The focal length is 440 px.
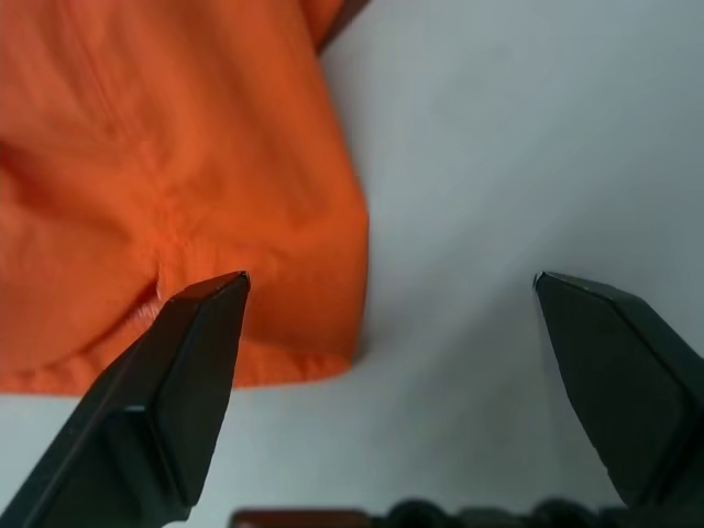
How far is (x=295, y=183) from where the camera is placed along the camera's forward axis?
116mm

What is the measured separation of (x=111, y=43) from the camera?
110mm

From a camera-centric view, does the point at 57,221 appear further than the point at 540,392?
Yes

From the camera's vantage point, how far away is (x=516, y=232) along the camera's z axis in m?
0.103

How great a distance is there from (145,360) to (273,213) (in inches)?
2.39

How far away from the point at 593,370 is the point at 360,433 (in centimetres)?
5.6

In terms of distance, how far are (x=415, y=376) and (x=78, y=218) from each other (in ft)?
0.367

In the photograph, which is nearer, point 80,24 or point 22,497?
point 22,497

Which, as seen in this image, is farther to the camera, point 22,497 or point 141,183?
point 141,183

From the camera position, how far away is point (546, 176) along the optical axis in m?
0.101

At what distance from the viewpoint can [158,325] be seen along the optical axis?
0.073 meters

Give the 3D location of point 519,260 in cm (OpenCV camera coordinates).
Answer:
(4.0, -0.1, 10.2)

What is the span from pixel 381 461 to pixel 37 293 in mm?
119

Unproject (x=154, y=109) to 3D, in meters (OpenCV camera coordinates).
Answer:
(-0.054, -0.042, 0.119)

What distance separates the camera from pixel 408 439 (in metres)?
0.104

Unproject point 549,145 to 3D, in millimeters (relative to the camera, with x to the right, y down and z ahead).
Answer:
(47, -28, 102)

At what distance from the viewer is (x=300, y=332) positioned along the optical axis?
0.370 ft

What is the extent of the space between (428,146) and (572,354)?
0.196 feet

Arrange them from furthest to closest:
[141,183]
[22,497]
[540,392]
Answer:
[141,183]
[540,392]
[22,497]

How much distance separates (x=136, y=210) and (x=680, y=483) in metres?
0.142

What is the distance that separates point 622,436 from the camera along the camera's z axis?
0.240 feet

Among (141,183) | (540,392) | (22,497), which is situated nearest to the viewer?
(22,497)

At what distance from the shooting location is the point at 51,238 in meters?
0.134
